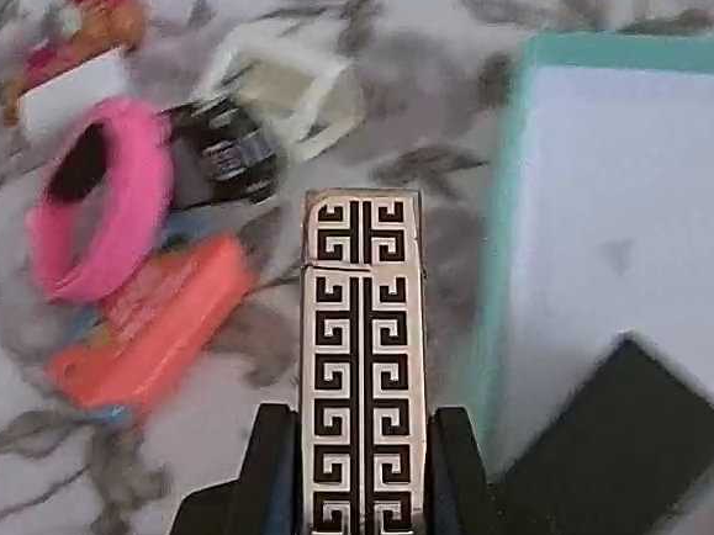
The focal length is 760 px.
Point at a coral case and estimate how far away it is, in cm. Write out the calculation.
Position in the image: (153, 322)
Edge pixels: (80, 408), (241, 245)
Size in pixels = √((241 − 80)² + (408 − 245)²) = 229 px
Real size ≈ 7.0 cm
Distance = focal length × real size / size in pixels = 760 × 7.0 / 229 = 23.2 cm
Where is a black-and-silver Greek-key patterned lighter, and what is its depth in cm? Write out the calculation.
Position in the image: (360, 420)
Edge pixels: (301, 428), (426, 428)
Size in pixels = 426 − 301 = 125 px
Real size ≈ 1.9 cm
Distance = focal length × real size / size in pixels = 760 × 1.9 / 125 = 11.6 cm
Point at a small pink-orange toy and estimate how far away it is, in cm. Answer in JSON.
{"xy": [79, 32], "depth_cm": 29.8}
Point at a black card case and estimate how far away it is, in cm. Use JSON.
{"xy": [635, 445], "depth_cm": 16.1}
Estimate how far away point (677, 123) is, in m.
0.24
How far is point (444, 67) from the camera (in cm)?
27.0
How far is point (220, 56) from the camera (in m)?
0.27
